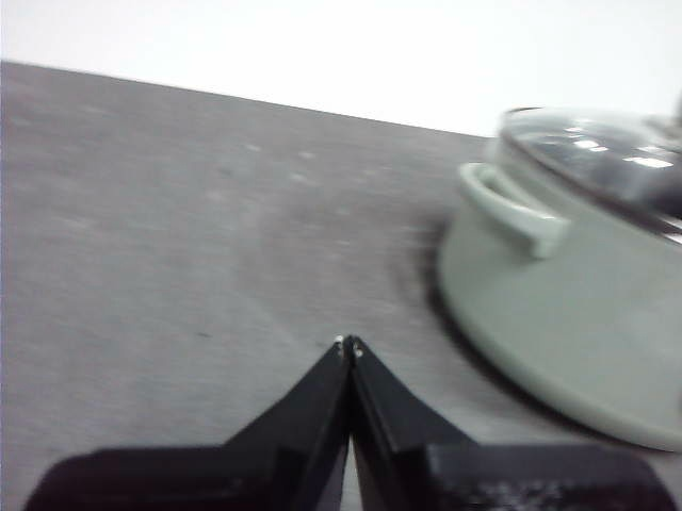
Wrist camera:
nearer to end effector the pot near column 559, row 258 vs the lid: The pot
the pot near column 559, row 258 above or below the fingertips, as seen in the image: Above
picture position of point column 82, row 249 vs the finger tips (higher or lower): Higher
